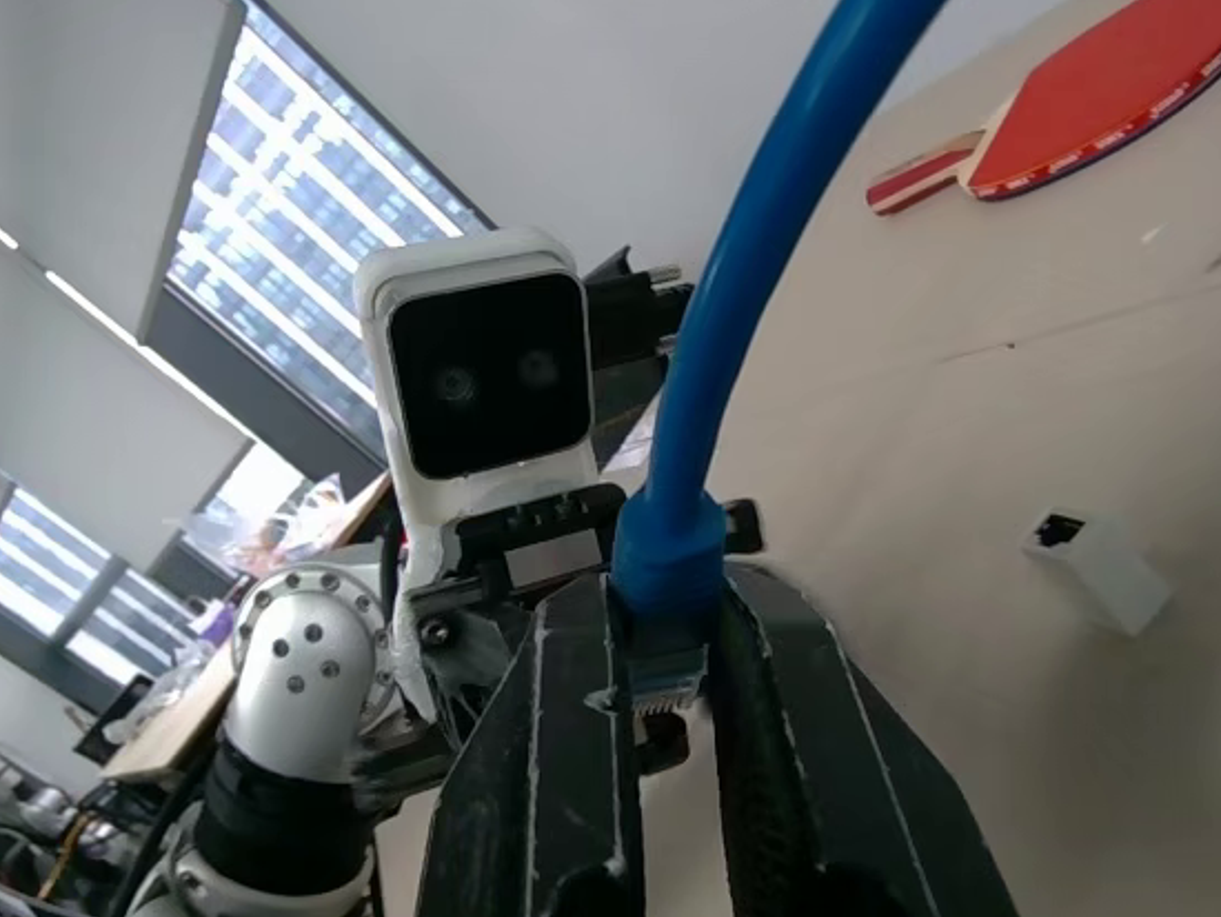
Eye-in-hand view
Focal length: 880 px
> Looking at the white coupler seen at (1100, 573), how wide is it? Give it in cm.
Something like 1.9 centimeters.
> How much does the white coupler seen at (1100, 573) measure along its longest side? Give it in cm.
My estimate is 3.7 centimeters.
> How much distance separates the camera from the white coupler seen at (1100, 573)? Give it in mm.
I'd say 225 millimeters.
